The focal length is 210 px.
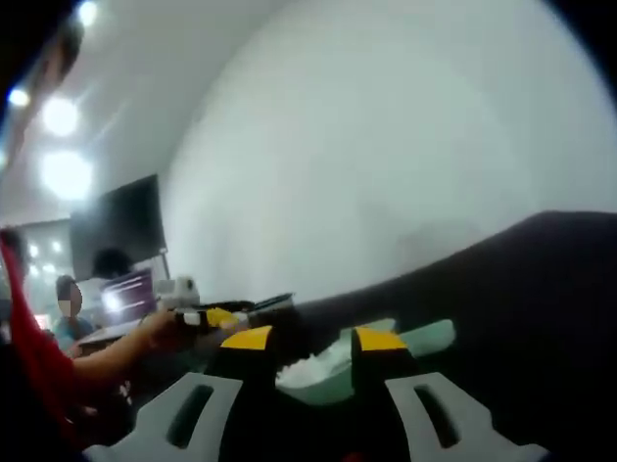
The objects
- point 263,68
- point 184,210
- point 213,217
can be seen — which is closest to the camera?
point 263,68

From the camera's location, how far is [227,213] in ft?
3.622

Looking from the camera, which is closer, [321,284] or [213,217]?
[321,284]

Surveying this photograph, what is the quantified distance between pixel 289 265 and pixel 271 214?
231mm

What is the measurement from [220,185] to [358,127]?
86.1cm

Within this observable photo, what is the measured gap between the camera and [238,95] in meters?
0.978

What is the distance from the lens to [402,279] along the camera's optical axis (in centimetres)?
51.9

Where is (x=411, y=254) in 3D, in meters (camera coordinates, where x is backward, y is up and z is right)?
(-0.555, -0.067, 0.303)

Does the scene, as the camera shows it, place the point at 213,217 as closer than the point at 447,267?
No

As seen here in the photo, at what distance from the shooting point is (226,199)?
1097mm

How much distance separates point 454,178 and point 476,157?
3.79 inches

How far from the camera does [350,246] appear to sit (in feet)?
2.225

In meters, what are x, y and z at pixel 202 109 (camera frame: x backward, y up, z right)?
(-1.269, 0.960, -0.837)

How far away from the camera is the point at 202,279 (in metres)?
1.473

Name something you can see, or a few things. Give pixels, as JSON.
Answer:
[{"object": "dark screen", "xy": [118, 227]}, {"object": "dustpan", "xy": [428, 336]}]

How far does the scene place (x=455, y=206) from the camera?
0.461 meters

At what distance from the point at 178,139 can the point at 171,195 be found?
1.929ft

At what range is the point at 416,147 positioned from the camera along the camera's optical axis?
19.91 inches
